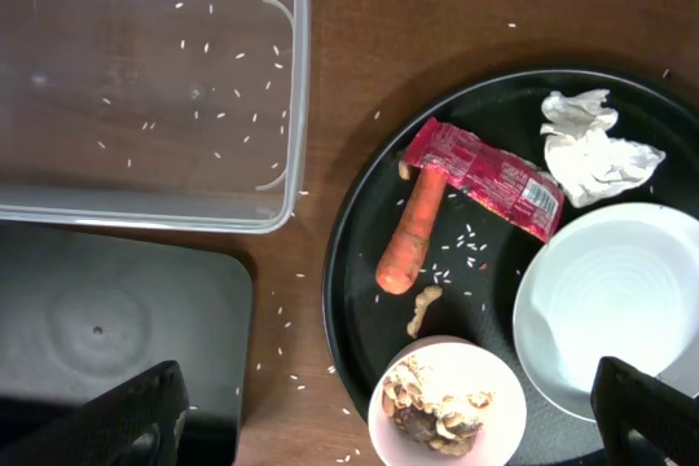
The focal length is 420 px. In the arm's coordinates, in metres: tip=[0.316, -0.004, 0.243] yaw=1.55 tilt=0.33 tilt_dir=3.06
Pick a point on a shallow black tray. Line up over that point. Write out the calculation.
Shallow black tray: pixel (95, 322)
Going straight down, the gripper lands at: (386, 237)
Offset right in the picture ≈ -0.242 m
Offset up in the picture ≈ -0.074 m
Picture right, in the arm's axes = (cos(yaw), sin(yaw)) = (cos(1.55), sin(1.55)) = (0.021, 1.000)
Picture up, in the arm's axes = (-sin(yaw), cos(yaw)) = (-1.000, 0.021)
Move = offset right × picture right + offset up × picture up = -0.242 × (0.021, 1.000) + (-0.074) × (-1.000, 0.021) = (0.069, -0.244) m
Target = tip + move = (0.316, -0.004) + (0.069, -0.244) = (0.385, -0.248) m
Length of the move = √(0.069² + (-0.244)²) = 0.254 m
Already lined up (within 0.02 m)? 0.254 ≥ 0.02, so no
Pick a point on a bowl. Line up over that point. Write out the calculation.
Bowl: pixel (447, 409)
Going straight down, the gripper lands at: (386, 237)
Offset right in the picture ≈ 0.051 m
Offset up in the picture ≈ -0.137 m
Picture right, in the arm's axes = (cos(yaw), sin(yaw)) = (cos(1.55), sin(1.55)) = (0.021, 1.000)
Picture up, in the arm's axes = (-sin(yaw), cos(yaw)) = (-1.000, 0.021)
Move = offset right × picture right + offset up × picture up = 0.051 × (0.021, 1.000) + (-0.137) × (-1.000, 0.021) = (0.138, 0.048) m
Target = tip + move = (0.316, -0.004) + (0.138, 0.048) = (0.454, 0.044) m
Length of the move = √(0.138² + 0.048²) = 0.146 m
Already lined up (within 0.02 m)? 0.146 ≥ 0.02, so no
